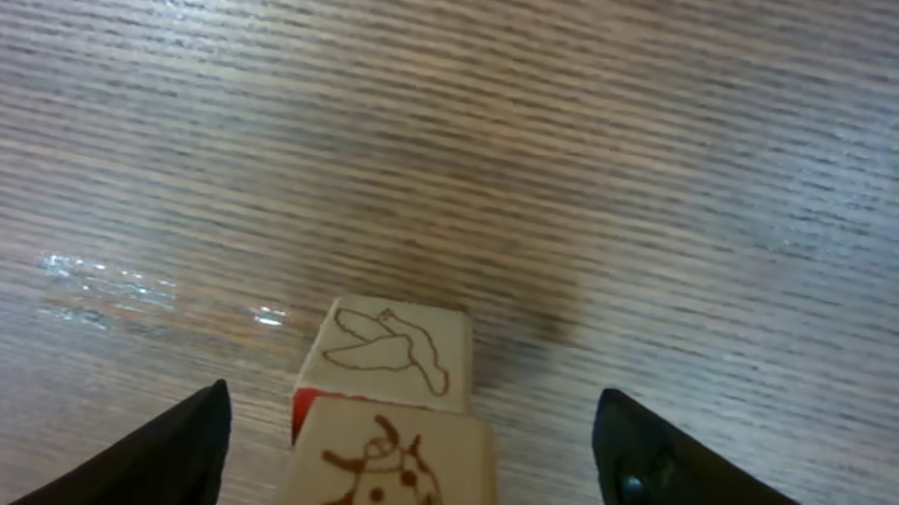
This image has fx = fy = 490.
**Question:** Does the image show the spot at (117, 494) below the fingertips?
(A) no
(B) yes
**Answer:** B

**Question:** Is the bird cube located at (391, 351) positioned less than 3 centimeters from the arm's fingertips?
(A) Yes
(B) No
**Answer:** A

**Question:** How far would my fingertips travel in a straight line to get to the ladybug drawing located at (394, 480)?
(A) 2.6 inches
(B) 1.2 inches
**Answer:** B

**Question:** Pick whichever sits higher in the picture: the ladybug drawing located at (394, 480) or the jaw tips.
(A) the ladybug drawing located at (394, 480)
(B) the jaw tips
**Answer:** B

